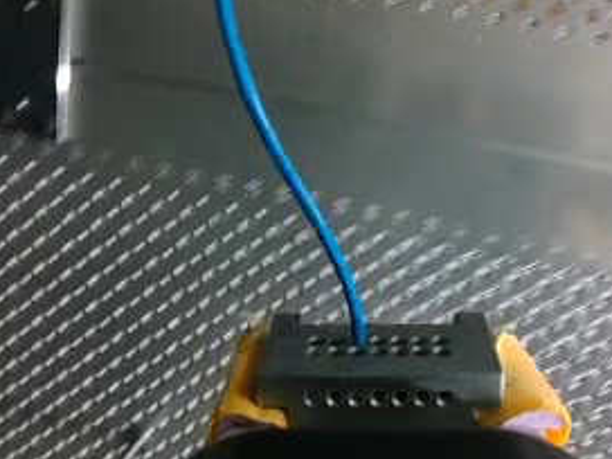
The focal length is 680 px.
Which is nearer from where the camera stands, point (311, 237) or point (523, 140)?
point (523, 140)

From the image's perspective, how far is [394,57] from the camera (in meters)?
0.407

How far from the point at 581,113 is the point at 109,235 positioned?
31.7 centimetres

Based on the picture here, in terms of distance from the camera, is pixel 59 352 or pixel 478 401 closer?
pixel 478 401

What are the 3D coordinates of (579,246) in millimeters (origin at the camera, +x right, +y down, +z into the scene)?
(172, 10, 413)

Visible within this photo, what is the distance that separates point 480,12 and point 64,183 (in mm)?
290

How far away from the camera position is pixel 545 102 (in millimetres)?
396

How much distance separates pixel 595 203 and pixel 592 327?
0.272 feet

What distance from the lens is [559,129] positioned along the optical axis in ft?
1.306

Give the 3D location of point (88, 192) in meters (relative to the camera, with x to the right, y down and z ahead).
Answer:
(-0.145, -0.024, 0.473)

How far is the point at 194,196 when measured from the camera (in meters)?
0.458

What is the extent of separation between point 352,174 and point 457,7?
0.382 ft

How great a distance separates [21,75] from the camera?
0.456 meters

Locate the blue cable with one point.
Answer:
[277, 154]

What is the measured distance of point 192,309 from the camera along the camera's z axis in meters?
0.481

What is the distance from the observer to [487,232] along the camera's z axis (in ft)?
1.389

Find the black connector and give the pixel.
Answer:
(379, 365)

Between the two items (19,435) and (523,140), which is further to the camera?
(19,435)

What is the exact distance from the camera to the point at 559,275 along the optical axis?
422 millimetres
